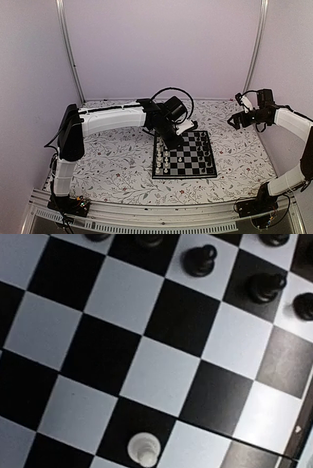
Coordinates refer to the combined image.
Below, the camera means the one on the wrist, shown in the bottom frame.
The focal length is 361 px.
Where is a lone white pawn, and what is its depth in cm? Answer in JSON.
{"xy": [143, 449], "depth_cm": 16.6}
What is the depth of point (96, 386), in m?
0.176
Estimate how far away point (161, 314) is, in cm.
17.7
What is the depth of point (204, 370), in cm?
17.6
